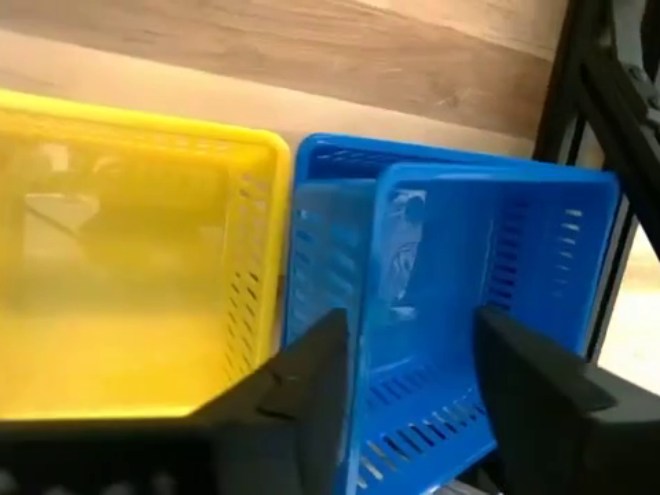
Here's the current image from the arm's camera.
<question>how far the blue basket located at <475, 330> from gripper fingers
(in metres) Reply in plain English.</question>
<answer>The blue basket located at <475, 330> sits 0.015 metres from the gripper's fingertips.</answer>
